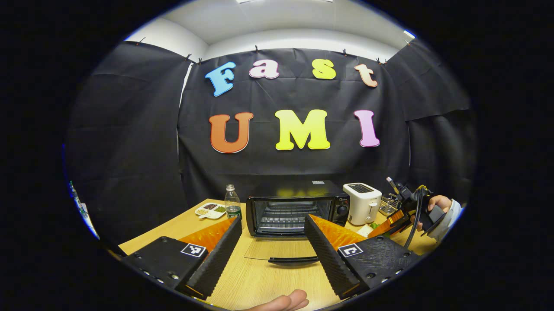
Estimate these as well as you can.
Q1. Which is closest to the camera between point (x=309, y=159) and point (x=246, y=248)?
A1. point (x=246, y=248)

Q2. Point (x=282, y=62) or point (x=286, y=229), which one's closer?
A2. point (x=286, y=229)

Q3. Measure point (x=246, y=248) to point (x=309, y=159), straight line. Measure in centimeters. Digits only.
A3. 67.4

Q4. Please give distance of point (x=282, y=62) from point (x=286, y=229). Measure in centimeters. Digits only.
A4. 123.2

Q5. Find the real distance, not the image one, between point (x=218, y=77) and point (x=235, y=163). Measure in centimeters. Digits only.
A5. 79.6

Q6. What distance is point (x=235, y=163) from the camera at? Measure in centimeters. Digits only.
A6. 86.7

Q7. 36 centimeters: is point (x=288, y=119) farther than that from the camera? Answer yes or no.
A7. yes

